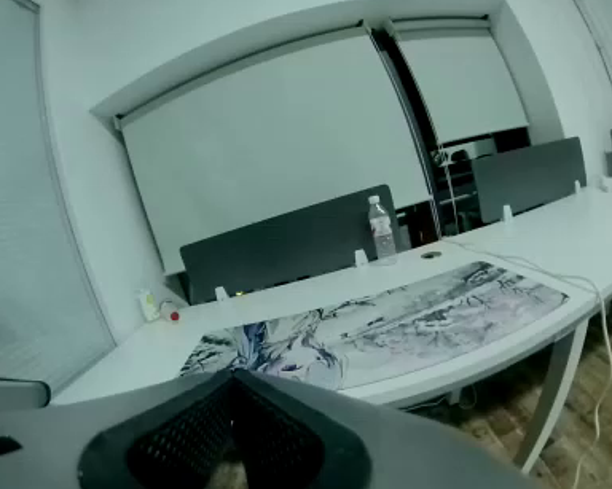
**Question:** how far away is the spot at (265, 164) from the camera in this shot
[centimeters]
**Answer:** 96.6 cm.

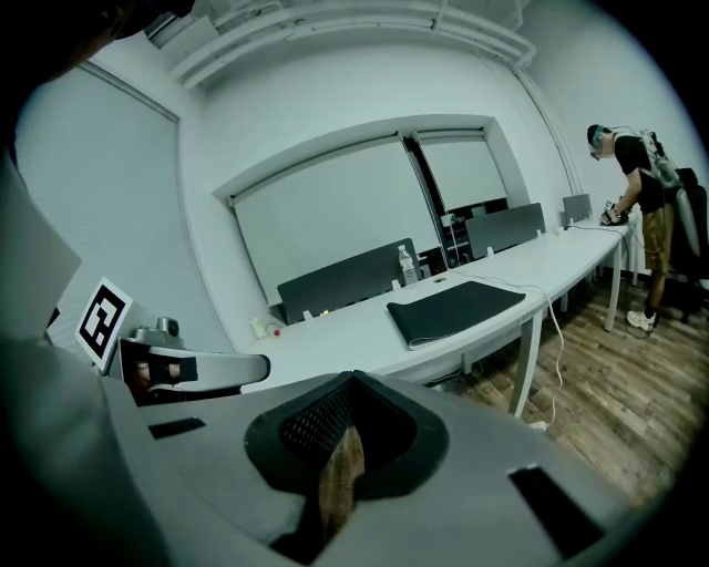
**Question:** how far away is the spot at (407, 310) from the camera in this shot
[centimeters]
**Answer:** 59.0 cm.

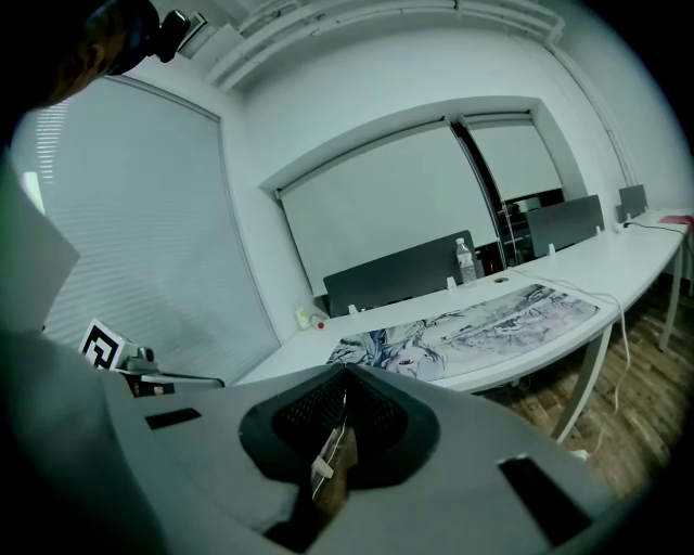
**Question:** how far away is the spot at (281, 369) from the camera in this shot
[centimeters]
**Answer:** 54.9 cm.

